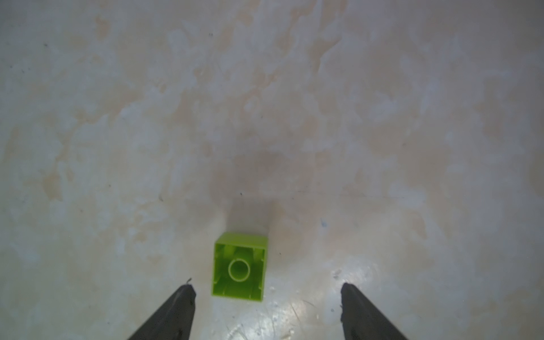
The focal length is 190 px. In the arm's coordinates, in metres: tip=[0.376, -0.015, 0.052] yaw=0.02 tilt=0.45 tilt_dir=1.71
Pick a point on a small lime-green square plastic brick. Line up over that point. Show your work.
Small lime-green square plastic brick: pixel (239, 267)
Going straight down, the gripper lands at: (272, 255)
Error right in the picture: about -0.021 m
Error up in the picture: about -0.002 m
Picture right, in the arm's axes = (cos(yaw), sin(yaw)) = (cos(0.02), sin(0.02)) = (1.000, 0.020)
Picture up, in the arm's axes = (-sin(yaw), cos(yaw)) = (-0.020, 1.000)
Move = error right * picture right + error up * picture up = -0.021 * (1.000, 0.020) + (-0.002) * (-0.020, 1.000) = (-0.021, -0.002) m
Goal = tip + move = (0.376, -0.015) + (-0.021, -0.002) = (0.355, -0.017) m
Distance to move = sqrt((-0.021)^2 + (-0.002)^2) = 0.021 m
Lined up already (within 0.02 m)? 0.021 >= 0.02, so no
